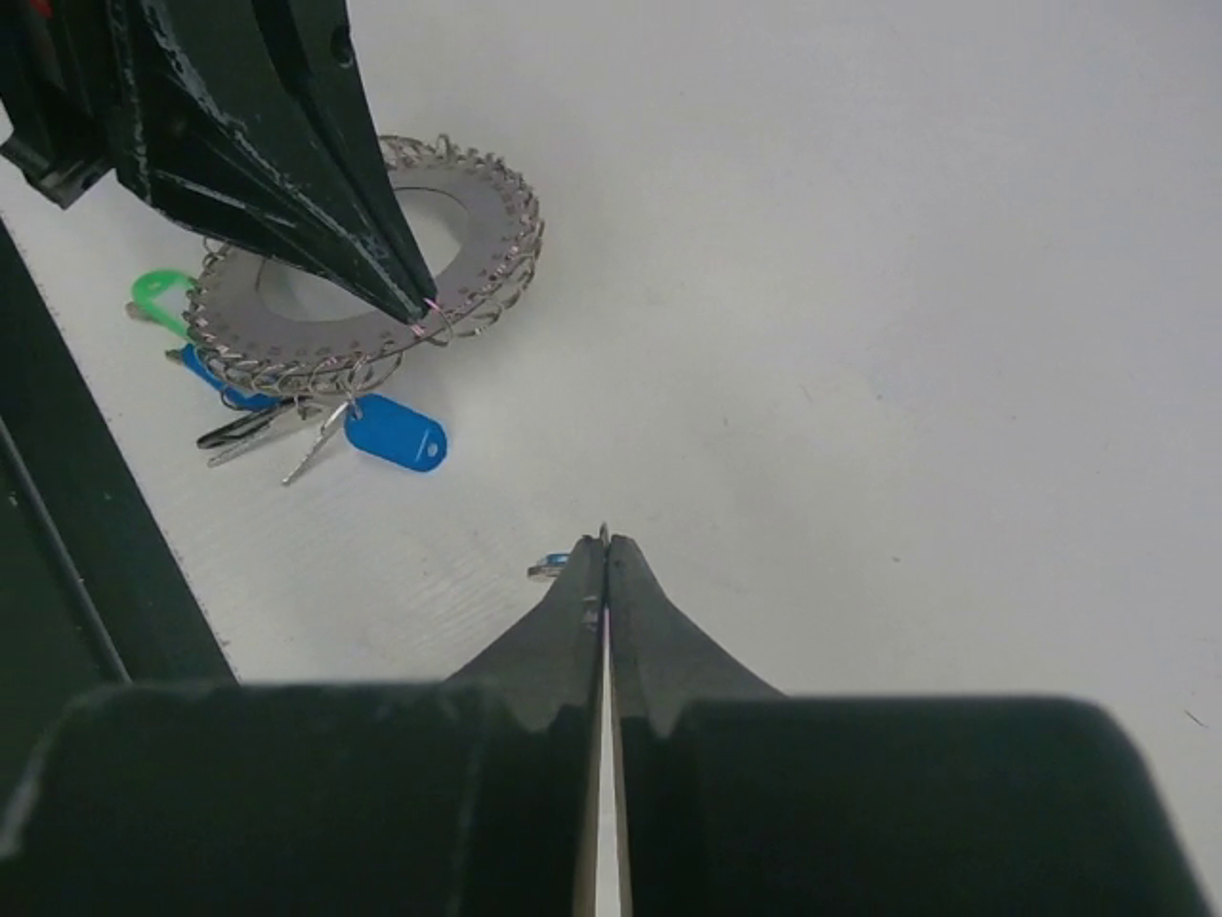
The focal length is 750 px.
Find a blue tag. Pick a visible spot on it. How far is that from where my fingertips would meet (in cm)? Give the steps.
Where the fingertips would meet: pixel (606, 557), depth ≈ 14.9 cm
Blue tag: pixel (388, 430), depth ≈ 28.9 cm
Forward = object depth − fingertip depth = 28.9 − 14.9 = 14.0 cm
Right of the fingertips ≈ -8.6 cm
Down from the fingertips ≈ -3.2 cm
Total distance = √(forward² + right² + down²) = √(14.0² + (-8.6)² + (-3.2)²) = 16.7 cm
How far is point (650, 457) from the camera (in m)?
0.325
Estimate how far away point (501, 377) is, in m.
0.323
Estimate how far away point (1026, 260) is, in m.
0.392
